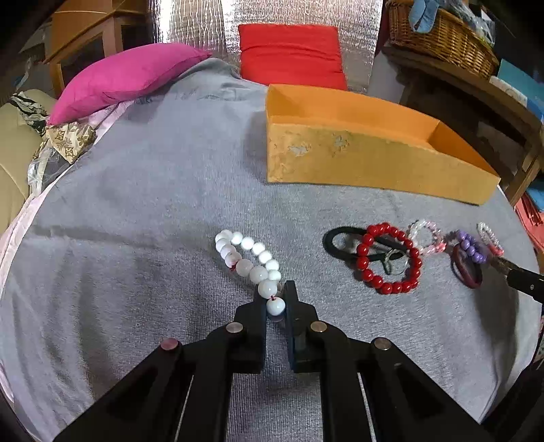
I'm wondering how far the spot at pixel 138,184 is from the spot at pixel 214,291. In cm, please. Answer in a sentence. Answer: The distance from the spot at pixel 214,291 to the spot at pixel 138,184 is 17.0 cm.
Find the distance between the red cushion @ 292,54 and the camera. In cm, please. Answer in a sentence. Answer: Relative to the camera, the red cushion @ 292,54 sits at a depth of 55.0 cm.
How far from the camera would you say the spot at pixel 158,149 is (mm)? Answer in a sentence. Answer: The spot at pixel 158,149 is at a depth of 258 mm.
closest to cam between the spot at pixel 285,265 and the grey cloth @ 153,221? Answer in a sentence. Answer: Of the spot at pixel 285,265 and the grey cloth @ 153,221, the camera is closer to the spot at pixel 285,265.
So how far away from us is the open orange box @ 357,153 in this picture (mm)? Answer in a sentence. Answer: In this image, the depth of the open orange box @ 357,153 is roughly 171 mm.
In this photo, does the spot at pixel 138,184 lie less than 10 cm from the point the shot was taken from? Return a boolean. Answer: false
